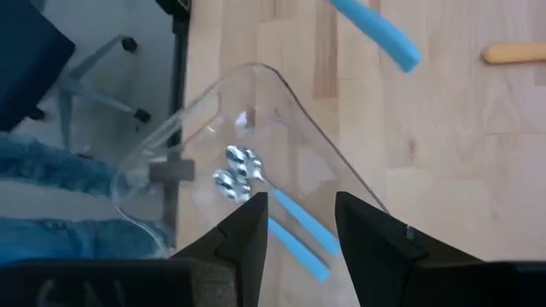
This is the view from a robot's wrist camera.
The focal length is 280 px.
**Give the up/down error between the gripper's forward axis and the light-blue handle near column 363, row 13, measured in the wrist camera view.**
Nudge it 3.2in up.

**the move, not forward, that aims the claw at the orange handle near column 508, row 52?**
Approximately 8.6in right and 2.2in up.

**Is the gripper's aim off the spoon near column 243, row 161 by no more than 1in? (yes/no)**
no

**Along the approach direction, how far is the spoon near column 243, row 161 past the fingertips?**
Looks like 7.2in.

**Along the gripper's forward direction, how far do the fingertips have left to the light-blue handle near column 363, row 13?**
About 4.1in along the axis.

**What's the approach distance from the fingertips to the orange handle near column 508, row 52?**
That'd be 7.5in.

